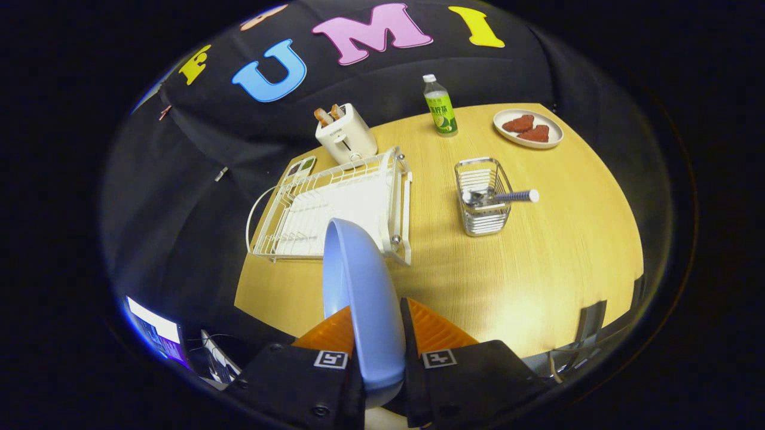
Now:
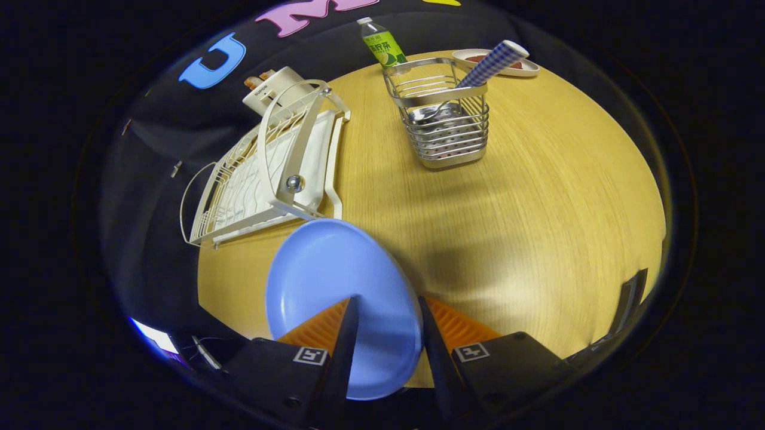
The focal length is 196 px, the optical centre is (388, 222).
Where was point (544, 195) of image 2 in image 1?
[533, 257]
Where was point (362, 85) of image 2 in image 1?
[417, 142]
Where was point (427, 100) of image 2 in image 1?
[481, 208]
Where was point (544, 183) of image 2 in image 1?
[535, 249]
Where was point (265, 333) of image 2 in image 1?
hidden
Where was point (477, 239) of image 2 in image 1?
[490, 280]
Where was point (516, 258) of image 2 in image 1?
[510, 292]
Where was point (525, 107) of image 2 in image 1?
[539, 186]
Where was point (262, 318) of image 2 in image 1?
hidden
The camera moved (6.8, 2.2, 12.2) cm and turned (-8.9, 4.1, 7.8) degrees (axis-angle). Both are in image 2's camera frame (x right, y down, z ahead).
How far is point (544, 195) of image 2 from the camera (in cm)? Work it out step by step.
In image 1: (533, 257)
Lens distortion: too large to triangulate
Depth ≈ 14.0 cm
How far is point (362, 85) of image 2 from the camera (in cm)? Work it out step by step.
In image 1: (417, 142)
Lens distortion: too large to triangulate
Depth ≈ 33.9 cm
